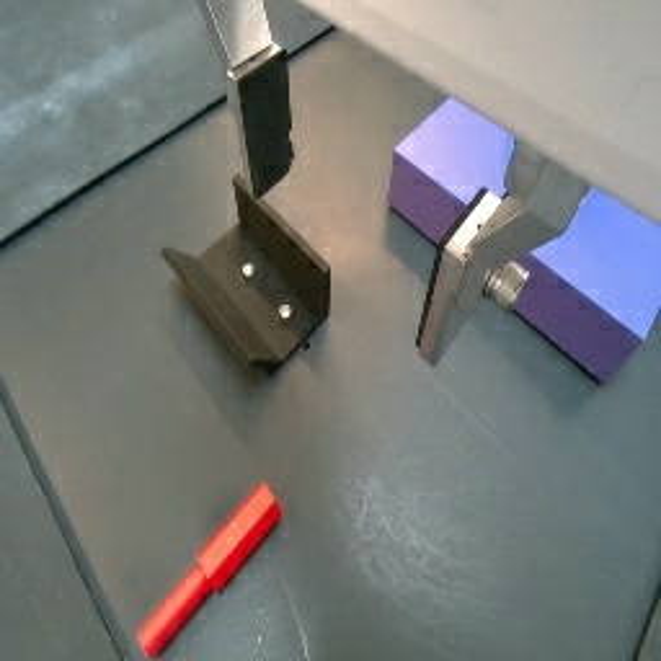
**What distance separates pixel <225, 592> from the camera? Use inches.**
10.4 inches

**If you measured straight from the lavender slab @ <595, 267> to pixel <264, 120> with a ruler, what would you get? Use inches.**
11.4 inches

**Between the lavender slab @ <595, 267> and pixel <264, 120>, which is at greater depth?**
the lavender slab @ <595, 267>

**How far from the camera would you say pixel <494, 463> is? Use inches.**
11.9 inches

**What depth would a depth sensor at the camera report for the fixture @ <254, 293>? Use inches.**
14.3 inches

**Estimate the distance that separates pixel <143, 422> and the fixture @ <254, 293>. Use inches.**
4.8 inches

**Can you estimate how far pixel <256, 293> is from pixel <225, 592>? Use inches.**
7.3 inches

